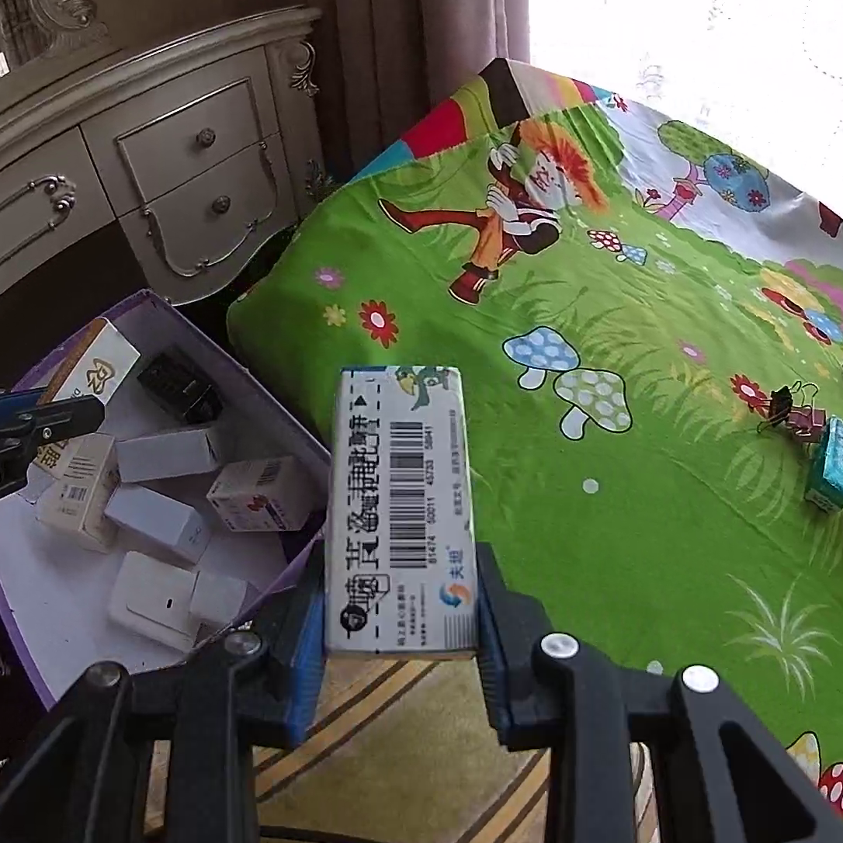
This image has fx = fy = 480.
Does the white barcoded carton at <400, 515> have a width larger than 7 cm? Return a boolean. false
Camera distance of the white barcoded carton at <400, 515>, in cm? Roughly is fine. 11
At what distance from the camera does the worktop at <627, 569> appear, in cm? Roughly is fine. 23
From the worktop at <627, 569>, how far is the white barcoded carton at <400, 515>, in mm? 185
